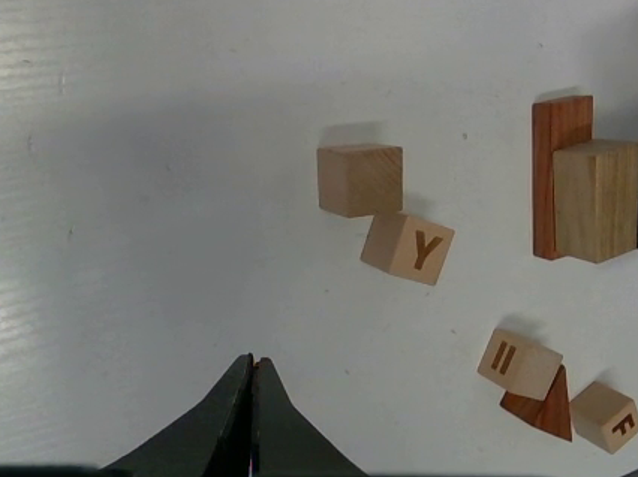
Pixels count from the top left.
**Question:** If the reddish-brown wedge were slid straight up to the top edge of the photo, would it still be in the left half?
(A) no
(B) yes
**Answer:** A

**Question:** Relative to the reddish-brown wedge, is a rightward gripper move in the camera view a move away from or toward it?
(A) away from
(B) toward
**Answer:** B

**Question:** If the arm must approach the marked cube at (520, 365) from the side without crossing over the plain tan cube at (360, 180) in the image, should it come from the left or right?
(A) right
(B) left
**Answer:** A

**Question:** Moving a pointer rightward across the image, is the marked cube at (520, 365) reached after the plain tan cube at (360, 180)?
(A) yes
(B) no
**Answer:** A

